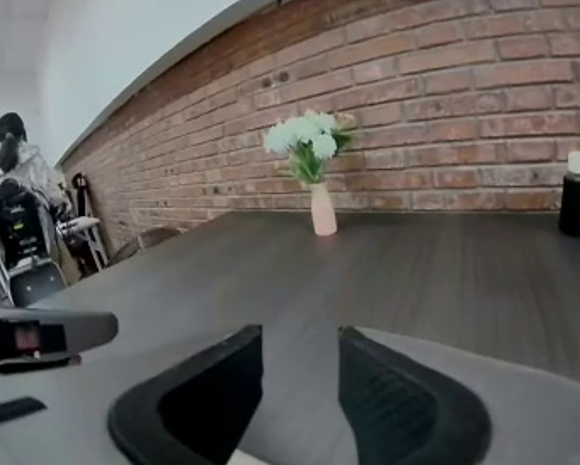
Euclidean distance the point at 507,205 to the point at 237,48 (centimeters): 95
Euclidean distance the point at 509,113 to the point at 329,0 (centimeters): 55
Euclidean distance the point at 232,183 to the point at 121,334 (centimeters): 73
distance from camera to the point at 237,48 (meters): 0.75
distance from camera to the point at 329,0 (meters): 0.53
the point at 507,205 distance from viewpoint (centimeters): 50
